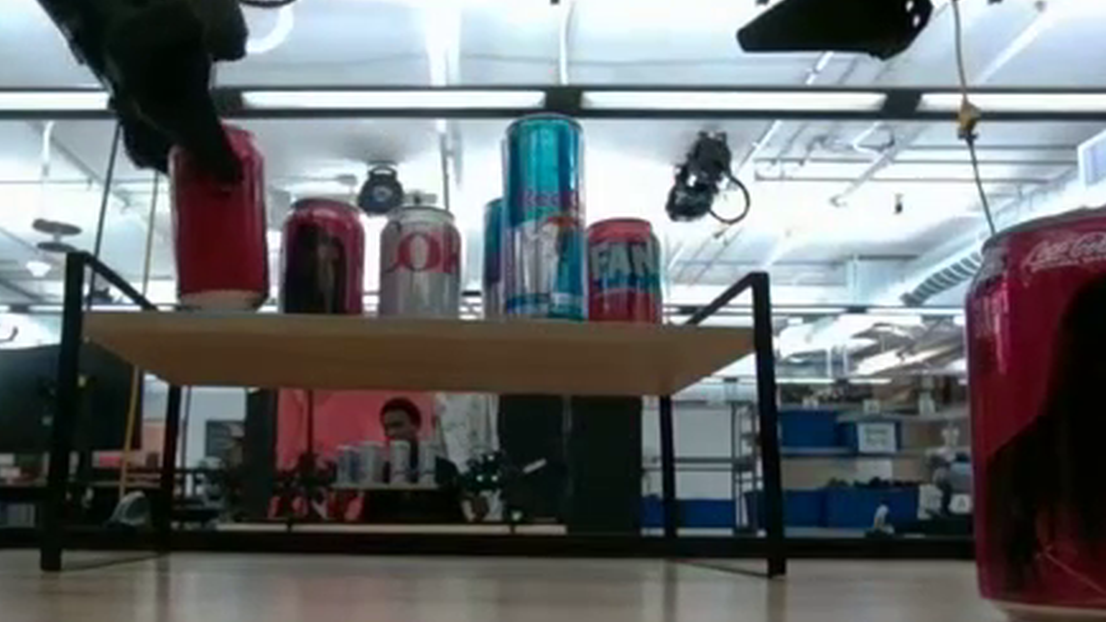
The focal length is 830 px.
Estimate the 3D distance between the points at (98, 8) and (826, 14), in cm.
44.9
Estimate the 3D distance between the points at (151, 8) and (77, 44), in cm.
9.8
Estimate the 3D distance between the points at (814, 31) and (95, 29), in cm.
44.5
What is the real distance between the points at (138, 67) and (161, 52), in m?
0.045
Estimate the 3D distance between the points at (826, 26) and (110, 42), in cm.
39.7
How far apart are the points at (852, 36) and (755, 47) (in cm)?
4.7
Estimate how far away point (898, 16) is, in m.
0.439
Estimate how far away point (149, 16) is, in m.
0.496
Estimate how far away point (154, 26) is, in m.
0.497
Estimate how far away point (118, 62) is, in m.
0.493
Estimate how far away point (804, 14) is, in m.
0.414
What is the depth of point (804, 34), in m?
0.414
